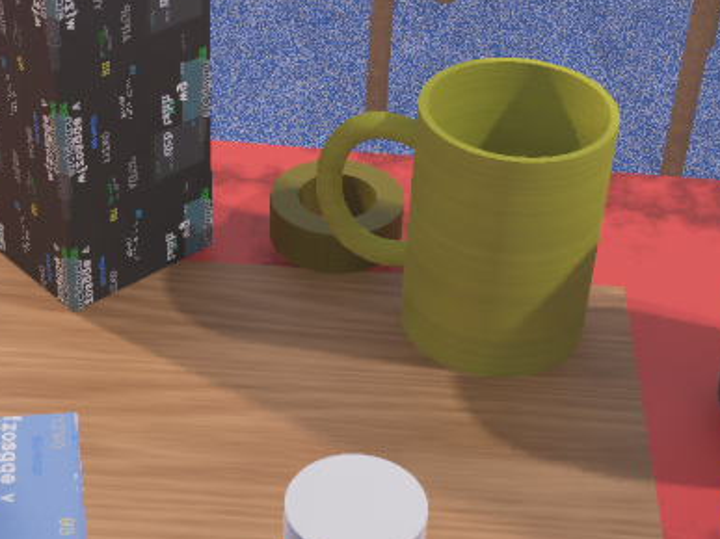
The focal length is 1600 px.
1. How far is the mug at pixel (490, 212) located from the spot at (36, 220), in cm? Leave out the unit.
17.5
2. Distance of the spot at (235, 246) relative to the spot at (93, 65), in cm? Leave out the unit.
12.0
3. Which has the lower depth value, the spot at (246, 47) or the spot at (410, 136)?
spot at (410, 136)
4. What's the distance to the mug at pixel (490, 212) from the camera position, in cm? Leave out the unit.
55.1
